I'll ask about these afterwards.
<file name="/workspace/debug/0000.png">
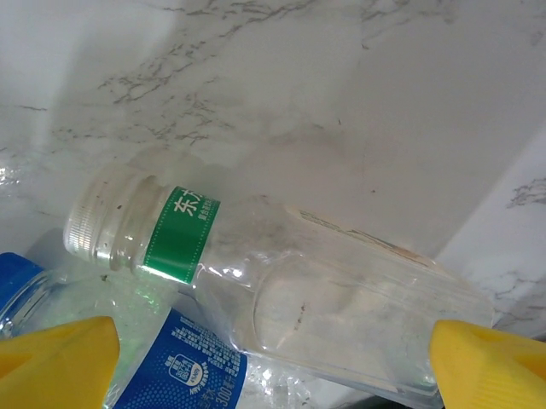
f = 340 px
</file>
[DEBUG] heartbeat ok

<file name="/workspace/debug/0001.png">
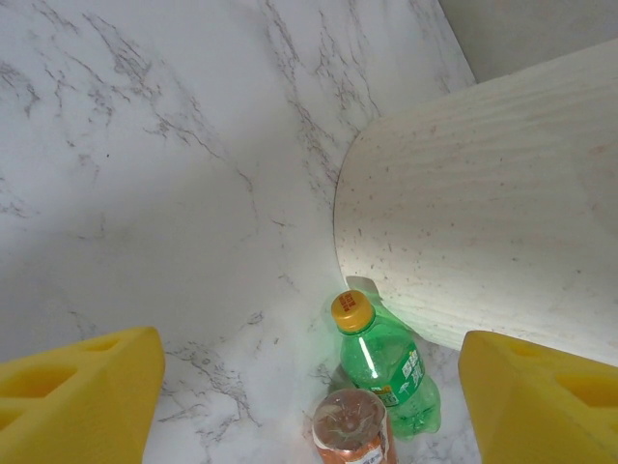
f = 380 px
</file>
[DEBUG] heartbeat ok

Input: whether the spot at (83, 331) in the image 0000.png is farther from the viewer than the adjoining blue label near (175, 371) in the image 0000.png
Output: no
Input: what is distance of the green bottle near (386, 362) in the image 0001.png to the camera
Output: 29.4 cm
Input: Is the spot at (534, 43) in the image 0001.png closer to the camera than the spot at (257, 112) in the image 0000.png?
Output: no
